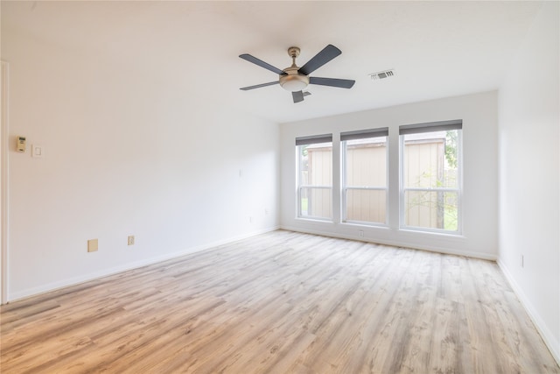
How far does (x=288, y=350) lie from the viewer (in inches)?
67.1

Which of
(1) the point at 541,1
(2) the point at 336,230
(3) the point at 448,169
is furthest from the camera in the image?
(2) the point at 336,230

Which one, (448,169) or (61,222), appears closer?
(61,222)

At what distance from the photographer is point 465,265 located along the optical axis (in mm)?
3383

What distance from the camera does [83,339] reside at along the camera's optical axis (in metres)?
1.82

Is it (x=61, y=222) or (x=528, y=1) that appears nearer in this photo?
(x=528, y=1)

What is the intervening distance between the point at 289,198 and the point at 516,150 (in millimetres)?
3932

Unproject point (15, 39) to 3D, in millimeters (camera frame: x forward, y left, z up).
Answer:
(2322, 2480, 1377)

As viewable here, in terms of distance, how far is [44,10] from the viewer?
2.05 m

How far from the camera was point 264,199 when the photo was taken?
5.43 meters

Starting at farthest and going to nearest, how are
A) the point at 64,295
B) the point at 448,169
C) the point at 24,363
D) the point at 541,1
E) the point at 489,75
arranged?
the point at 448,169, the point at 489,75, the point at 64,295, the point at 541,1, the point at 24,363

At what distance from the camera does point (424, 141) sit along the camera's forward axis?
4.31 meters

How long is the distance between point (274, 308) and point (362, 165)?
3.52 metres

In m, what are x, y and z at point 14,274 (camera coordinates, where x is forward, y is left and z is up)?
(2.34, 2.51, -0.83)

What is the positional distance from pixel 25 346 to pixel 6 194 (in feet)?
4.59

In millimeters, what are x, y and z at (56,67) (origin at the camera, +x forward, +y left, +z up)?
(2584, 2331, 1241)

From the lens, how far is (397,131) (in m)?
4.38

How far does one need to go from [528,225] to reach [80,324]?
397cm

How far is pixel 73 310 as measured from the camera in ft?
7.27

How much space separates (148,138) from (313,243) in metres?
3.16

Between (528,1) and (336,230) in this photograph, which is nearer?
(528,1)

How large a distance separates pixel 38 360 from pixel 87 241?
145 centimetres

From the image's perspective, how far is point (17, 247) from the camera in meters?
2.36
